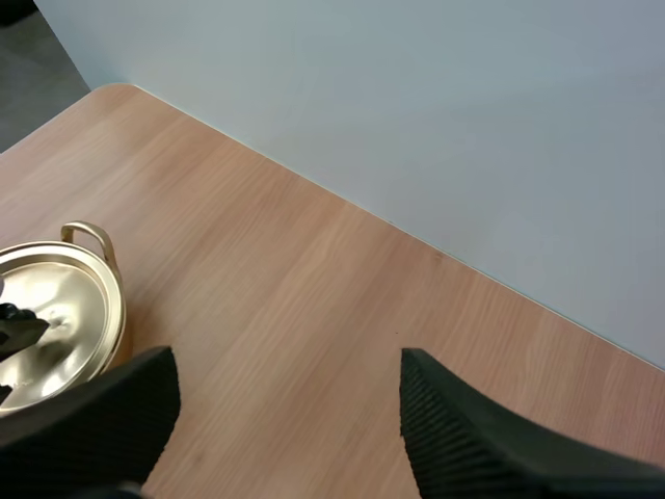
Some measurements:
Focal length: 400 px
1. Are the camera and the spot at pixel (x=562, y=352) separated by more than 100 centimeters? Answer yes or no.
no
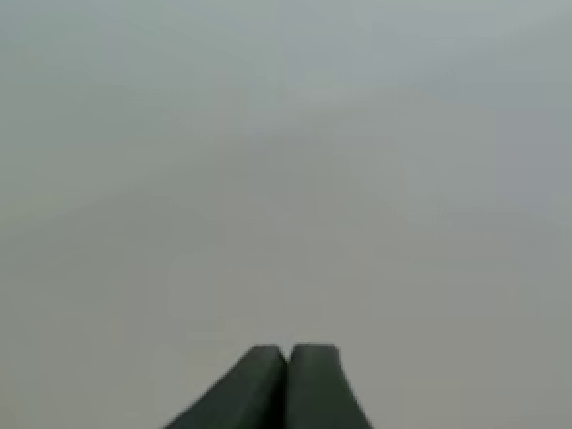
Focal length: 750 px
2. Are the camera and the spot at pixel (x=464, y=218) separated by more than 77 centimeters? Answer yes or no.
no
